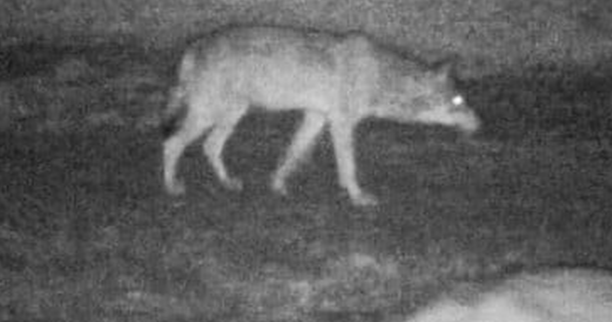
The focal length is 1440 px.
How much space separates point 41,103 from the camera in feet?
40.5

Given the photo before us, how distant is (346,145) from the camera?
9.30 meters

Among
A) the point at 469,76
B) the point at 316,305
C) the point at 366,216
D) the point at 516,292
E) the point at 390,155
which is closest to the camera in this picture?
the point at 516,292

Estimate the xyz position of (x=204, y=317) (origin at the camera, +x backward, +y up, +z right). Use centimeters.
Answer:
(-732, -79, -51)

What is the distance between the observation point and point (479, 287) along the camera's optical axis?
543 cm

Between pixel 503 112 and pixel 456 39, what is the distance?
3990mm

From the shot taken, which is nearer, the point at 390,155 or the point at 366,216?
the point at 366,216

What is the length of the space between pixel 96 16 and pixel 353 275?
10.3 m

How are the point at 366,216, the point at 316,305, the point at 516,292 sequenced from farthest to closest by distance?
the point at 366,216 > the point at 316,305 > the point at 516,292

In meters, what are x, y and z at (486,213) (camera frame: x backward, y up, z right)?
(-9.28, -0.34, 1.17)

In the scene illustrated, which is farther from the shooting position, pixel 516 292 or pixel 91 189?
pixel 91 189

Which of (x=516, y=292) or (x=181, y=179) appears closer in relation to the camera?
(x=516, y=292)

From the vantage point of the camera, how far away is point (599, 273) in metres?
5.44

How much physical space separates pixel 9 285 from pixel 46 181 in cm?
229

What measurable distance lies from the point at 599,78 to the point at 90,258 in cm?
792

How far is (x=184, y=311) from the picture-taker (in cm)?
741

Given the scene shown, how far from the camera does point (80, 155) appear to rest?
1068 centimetres

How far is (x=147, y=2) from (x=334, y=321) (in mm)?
11881

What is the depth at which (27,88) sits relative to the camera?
510 inches

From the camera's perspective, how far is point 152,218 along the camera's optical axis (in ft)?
29.3

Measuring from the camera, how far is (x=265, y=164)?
34.1ft

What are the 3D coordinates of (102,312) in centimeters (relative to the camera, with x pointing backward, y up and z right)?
(-739, -77, -103)

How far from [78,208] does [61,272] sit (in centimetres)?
131
